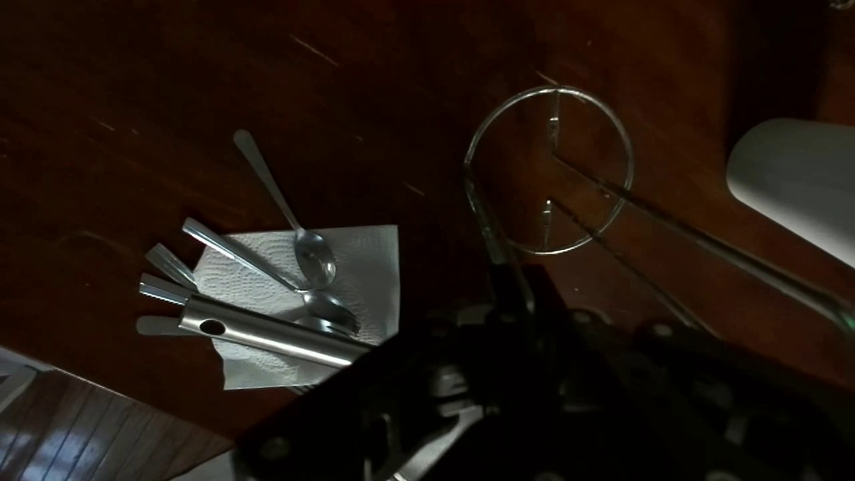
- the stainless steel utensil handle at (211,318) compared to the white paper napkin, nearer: stainless steel utensil handle
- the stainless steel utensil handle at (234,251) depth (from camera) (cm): 39.5
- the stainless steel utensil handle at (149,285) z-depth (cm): 40.4
